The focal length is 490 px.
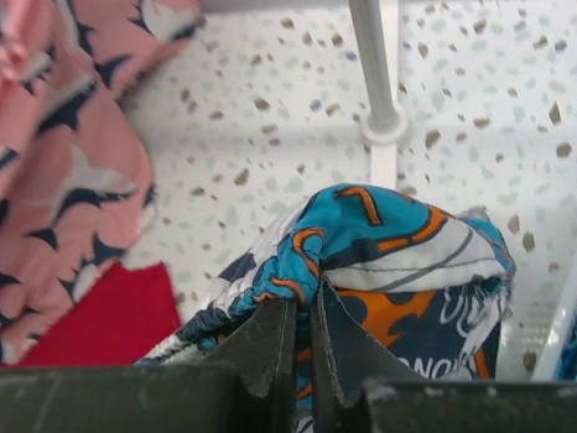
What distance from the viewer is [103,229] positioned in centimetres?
59.8

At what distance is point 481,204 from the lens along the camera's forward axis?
0.518 meters

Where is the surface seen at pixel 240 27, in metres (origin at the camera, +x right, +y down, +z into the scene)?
(-0.066, -0.263, 0.684)

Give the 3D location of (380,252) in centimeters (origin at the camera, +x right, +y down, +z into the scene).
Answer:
(3.2, 1.3, 16.9)

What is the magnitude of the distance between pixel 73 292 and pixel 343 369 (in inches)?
22.05

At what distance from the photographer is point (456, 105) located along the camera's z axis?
1.849 ft

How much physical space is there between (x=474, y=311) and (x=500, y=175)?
1.247 ft

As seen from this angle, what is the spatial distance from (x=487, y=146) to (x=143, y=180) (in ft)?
1.359

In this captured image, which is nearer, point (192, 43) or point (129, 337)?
point (129, 337)

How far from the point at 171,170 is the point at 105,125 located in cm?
9.5

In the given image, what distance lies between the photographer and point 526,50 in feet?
1.856

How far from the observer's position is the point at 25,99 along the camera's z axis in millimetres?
485

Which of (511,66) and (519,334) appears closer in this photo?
(519,334)

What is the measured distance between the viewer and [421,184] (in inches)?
21.31

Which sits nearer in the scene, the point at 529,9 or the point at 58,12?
the point at 58,12

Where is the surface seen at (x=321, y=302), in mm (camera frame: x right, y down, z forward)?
(8, 20, 114)

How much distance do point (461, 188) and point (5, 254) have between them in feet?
1.651

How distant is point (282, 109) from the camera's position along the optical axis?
620mm

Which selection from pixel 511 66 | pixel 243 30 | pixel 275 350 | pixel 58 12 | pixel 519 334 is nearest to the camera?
pixel 275 350

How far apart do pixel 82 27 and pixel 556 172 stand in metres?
0.562

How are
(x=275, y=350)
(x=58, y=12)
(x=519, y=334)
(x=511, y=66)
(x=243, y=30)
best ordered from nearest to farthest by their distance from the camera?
1. (x=275, y=350)
2. (x=519, y=334)
3. (x=58, y=12)
4. (x=511, y=66)
5. (x=243, y=30)

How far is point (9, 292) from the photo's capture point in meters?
0.546

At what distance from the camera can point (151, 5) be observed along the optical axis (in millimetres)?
639
